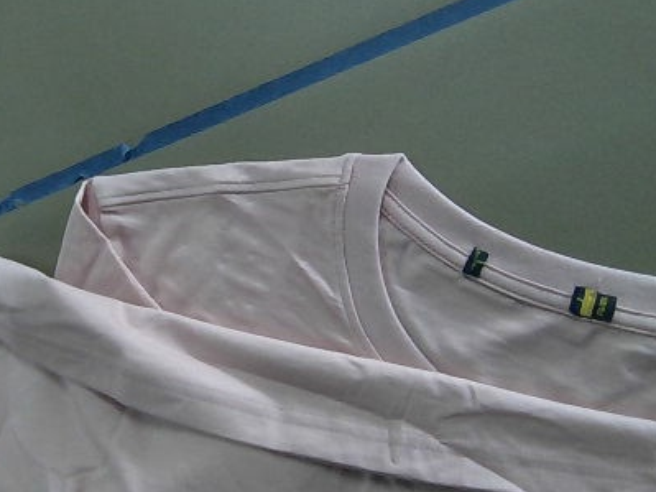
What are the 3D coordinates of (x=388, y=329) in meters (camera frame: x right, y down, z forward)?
(0.027, 0.038, 0.344)

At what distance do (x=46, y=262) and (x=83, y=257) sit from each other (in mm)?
22

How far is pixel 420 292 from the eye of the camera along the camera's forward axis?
0.34 metres

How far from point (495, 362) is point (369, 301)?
61mm

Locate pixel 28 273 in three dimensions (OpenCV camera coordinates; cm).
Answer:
(-14.4, 1.3, 35.8)

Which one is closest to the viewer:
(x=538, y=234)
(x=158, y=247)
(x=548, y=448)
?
(x=548, y=448)

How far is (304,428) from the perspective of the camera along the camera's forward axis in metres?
0.33

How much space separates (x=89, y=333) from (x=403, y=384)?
146mm

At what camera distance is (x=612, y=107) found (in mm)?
341

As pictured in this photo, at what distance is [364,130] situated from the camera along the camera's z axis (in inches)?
14.16

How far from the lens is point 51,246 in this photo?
0.38 m

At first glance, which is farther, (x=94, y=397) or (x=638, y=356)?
(x=94, y=397)

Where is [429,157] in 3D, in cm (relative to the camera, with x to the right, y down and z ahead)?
(4.6, -4.1, 35.3)

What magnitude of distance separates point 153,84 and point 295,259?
4.62 inches

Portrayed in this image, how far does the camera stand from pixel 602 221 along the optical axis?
335 mm

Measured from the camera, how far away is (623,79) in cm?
34.2

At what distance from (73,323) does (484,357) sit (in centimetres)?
18.8

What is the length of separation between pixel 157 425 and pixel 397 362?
113 mm

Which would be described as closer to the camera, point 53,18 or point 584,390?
point 584,390

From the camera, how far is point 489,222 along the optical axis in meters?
0.34

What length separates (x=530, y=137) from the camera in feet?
1.13

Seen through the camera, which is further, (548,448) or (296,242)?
(296,242)

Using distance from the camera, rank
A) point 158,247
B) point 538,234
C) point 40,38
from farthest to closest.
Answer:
point 40,38 → point 158,247 → point 538,234
